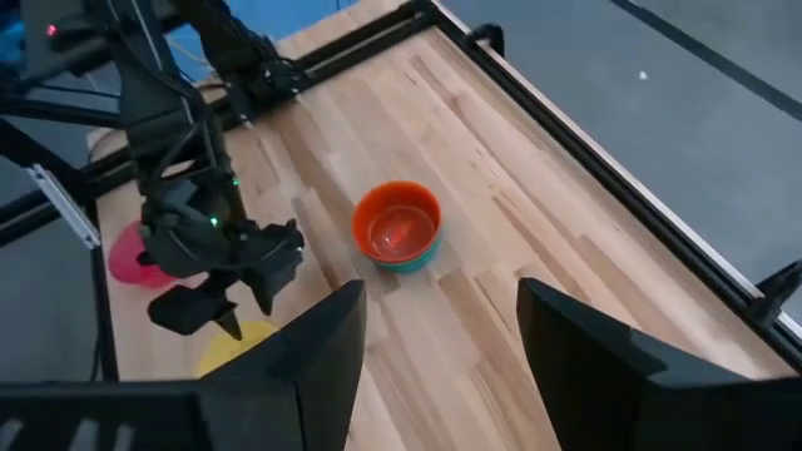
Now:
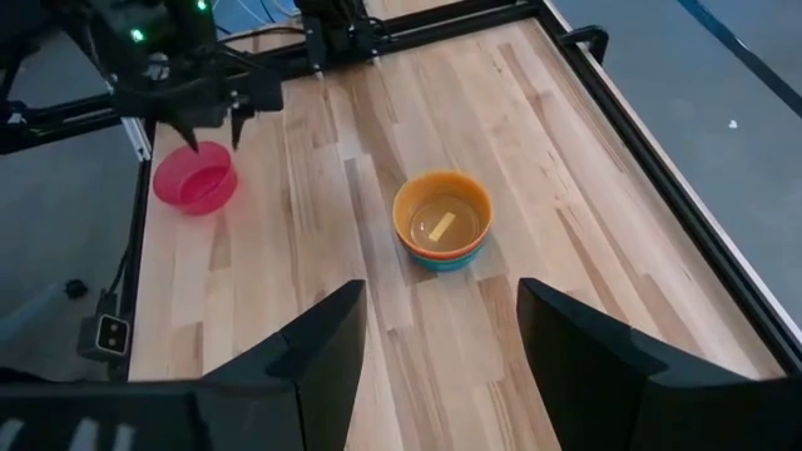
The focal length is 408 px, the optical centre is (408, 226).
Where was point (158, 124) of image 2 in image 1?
[100, 206]
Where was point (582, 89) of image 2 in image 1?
[491, 83]
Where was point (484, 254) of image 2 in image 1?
[439, 252]
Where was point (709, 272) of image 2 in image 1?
[634, 220]
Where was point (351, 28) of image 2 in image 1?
[267, 73]
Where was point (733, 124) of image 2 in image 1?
[642, 76]
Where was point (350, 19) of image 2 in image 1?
[264, 65]
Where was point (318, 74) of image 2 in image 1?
[247, 123]
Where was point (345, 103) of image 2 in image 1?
[278, 144]
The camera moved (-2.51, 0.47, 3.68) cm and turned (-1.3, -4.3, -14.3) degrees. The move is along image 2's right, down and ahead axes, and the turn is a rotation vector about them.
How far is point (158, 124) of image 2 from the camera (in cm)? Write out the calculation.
In image 1: (100, 206)
Lens distortion: small
Without the rotation = (100, 206) rotated by (1.3, 4.3, 14.3) degrees = (159, 130)
Parallax in y = 130 − 124 = 6 px, too small to triangulate
Estimated depth ≈ 74.0 cm
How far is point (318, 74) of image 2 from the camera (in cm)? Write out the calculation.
In image 1: (247, 123)
Lens distortion: small
Without the rotation = (247, 123) rotated by (1.3, 4.3, 14.3) degrees = (311, 83)
Parallax in y = 83 − 74 = 9 px, too small to triangulate
Estimated depth ≈ 75.9 cm
